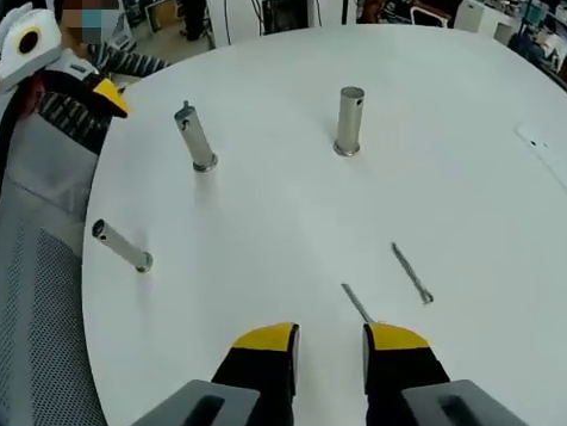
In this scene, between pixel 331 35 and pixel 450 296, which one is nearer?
pixel 450 296

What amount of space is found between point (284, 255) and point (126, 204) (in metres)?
0.176

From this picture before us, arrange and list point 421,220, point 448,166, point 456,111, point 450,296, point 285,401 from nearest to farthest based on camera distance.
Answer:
point 285,401 < point 450,296 < point 421,220 < point 448,166 < point 456,111

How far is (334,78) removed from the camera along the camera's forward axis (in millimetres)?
307

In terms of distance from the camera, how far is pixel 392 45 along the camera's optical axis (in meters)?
0.375

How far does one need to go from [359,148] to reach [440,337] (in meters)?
0.175

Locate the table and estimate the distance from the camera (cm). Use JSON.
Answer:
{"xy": [491, 136], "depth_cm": 22.3}

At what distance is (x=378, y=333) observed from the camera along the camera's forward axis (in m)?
0.090

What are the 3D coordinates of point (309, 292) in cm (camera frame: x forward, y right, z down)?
(16.1, 1.6, 5.3)

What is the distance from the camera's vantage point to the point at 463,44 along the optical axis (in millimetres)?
414

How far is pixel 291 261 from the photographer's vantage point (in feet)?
0.573

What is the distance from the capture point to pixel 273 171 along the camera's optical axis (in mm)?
222

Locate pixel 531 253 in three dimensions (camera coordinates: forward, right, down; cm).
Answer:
(14.2, 22.1, 3.8)

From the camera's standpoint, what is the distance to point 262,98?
0.960 feet

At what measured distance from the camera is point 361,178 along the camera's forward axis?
20.7 centimetres

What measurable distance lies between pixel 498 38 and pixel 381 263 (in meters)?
3.969

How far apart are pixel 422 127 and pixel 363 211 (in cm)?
13.9

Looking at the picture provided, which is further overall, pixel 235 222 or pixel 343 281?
pixel 235 222
